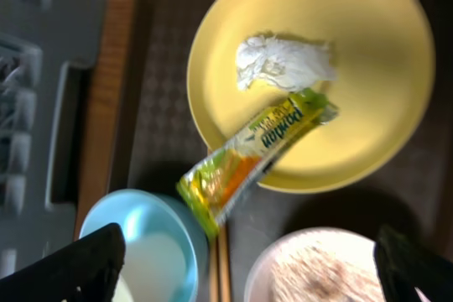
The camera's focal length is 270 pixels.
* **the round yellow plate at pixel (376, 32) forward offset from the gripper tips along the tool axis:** 15 centimeters
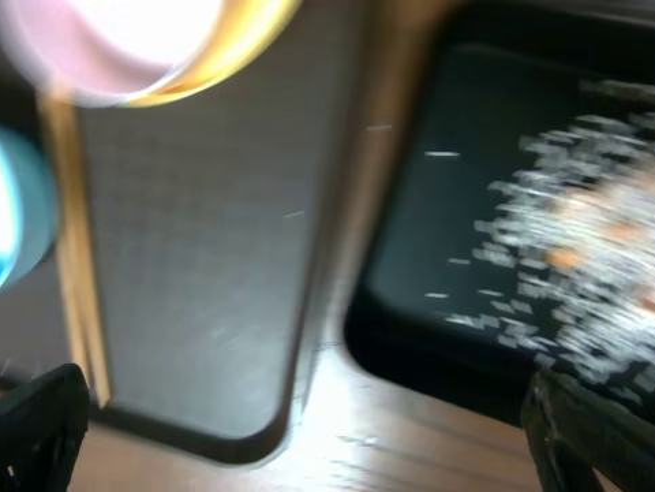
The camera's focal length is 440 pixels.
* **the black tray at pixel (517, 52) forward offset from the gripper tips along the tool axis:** 17 centimeters
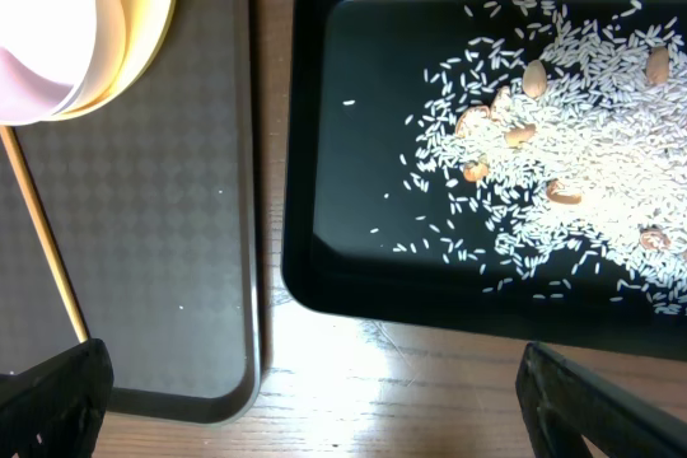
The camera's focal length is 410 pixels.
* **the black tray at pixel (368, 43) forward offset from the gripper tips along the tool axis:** 19 centimeters
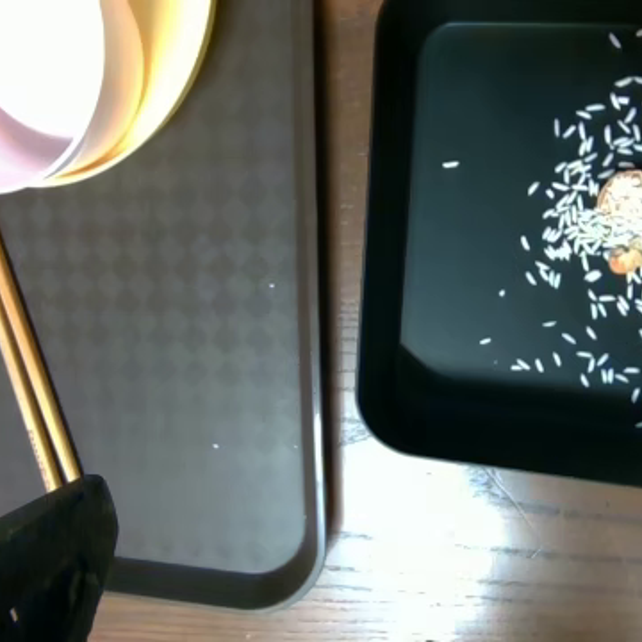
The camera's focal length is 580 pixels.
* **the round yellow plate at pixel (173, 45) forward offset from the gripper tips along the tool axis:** 19 centimeters
